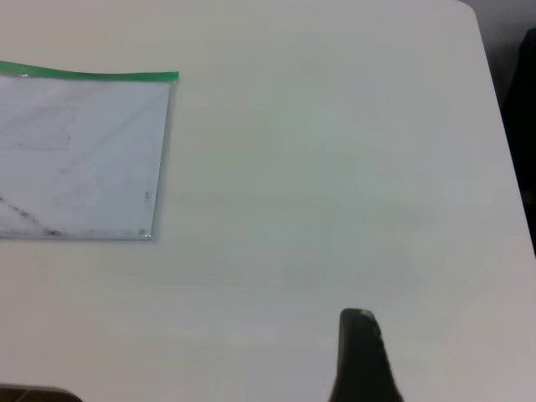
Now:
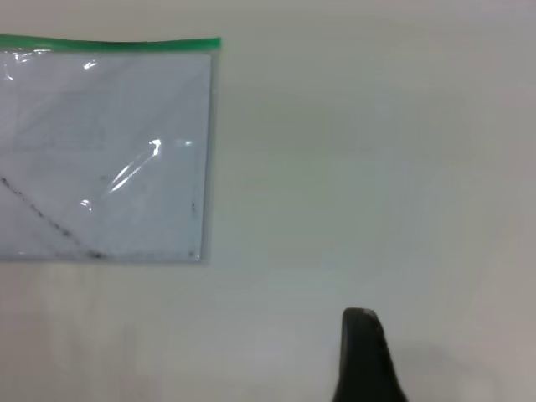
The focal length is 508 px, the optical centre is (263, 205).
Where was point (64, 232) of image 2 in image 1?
[22, 213]
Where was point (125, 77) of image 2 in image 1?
[94, 97]
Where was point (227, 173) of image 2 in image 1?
[178, 171]
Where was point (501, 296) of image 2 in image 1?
[413, 268]
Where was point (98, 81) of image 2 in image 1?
[69, 99]
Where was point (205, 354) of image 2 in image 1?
[148, 317]
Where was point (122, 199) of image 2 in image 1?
[81, 188]
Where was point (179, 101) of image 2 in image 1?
[140, 116]
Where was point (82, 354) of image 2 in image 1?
[27, 317]
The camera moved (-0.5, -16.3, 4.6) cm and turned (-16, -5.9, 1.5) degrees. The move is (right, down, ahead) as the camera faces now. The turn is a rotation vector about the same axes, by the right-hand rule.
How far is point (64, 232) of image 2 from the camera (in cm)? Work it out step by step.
Same point in image 1: (22, 213)
Lens distortion: small
Corrected for the turn = (22, 213) rotated by (16, 5.9, -1.5) degrees = (75, 76)
Parallax in y = 76 - 232 = -156 px
Pixels from centre = 76 - 205 = -129 px
Depth = (focal length * move down - pixels from centre * move ahead) / parallax = (508 * (-16.3) - (-129) * 4.6) / (-156) = (-8280.4 - (-593.4)) / (-156) = -7687 / (-156) = 49.3 cm
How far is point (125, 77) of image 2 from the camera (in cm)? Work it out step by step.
Same point in image 1: (94, 97)
Lens distortion: small
Corrected for the turn = (94, 97) rotated by (16, 5.9, -1.5) degrees = (131, -55)
Parallax in y = -55 - 77 = -132 px
Pixels from centre = -55 - 205 = -260 px
Depth = (focal length * move down - pixels from centre * move ahead) / parallax = (508 * (-16.3) - (-260) * 4.6) / (-132) = (-8280.4 - (-1196)) / (-132) = -7084.4 / (-132) = 53.7 cm
